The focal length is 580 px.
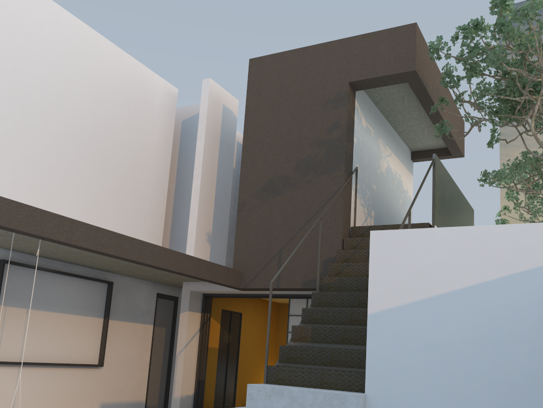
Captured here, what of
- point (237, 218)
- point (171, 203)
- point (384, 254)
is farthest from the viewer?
point (171, 203)

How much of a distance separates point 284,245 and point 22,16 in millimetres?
4726

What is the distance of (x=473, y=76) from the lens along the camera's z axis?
23.6 feet

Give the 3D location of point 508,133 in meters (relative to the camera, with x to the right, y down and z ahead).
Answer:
(7.95, -2.36, 19.55)

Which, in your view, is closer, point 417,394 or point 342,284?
point 417,394

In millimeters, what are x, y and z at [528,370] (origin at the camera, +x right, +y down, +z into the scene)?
(2065, 1331, 4556)

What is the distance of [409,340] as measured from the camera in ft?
16.6

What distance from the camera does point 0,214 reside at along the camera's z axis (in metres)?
5.10

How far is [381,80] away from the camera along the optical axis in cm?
846

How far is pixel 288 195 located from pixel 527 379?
4.64 metres

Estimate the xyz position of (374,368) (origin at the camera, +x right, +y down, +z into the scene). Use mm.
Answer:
(937, 1485, 5138)

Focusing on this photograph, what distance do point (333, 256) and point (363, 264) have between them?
0.80 meters

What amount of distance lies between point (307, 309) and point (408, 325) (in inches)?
67.6

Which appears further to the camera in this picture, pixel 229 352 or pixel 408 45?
pixel 229 352

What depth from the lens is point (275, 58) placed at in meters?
9.33

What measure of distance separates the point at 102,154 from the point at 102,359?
123 inches

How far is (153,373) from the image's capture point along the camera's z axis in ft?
31.8

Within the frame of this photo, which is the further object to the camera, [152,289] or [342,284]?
[152,289]

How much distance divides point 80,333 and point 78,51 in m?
4.17

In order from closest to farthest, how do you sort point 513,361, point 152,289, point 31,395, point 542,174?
point 513,361 < point 31,395 < point 542,174 < point 152,289

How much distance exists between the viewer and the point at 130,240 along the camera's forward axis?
653 centimetres

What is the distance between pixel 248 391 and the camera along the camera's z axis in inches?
216

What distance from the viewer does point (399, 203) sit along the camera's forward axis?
10.6 m
